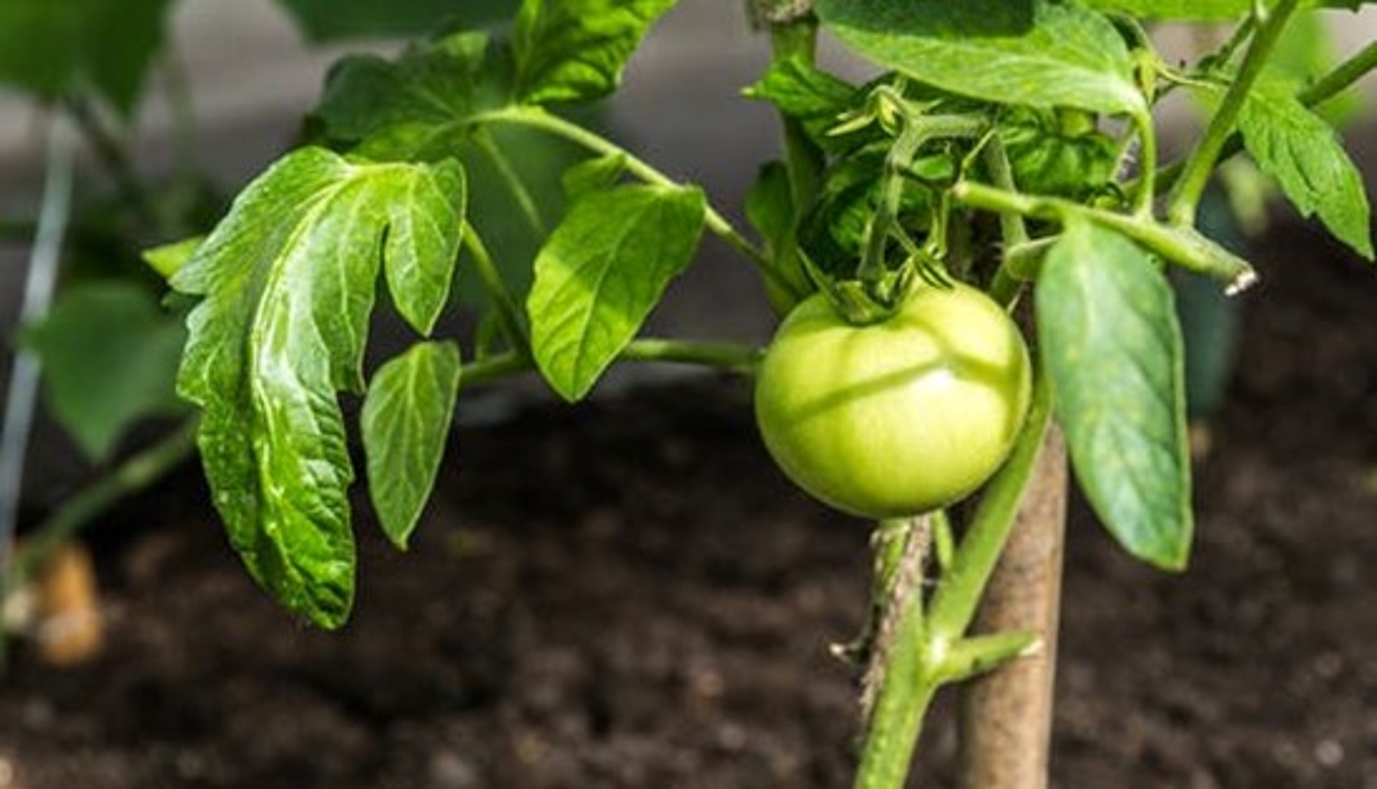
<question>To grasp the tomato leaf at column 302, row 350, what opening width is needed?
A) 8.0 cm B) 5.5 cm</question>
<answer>B</answer>
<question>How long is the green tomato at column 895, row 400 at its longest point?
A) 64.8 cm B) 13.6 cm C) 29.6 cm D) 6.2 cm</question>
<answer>D</answer>
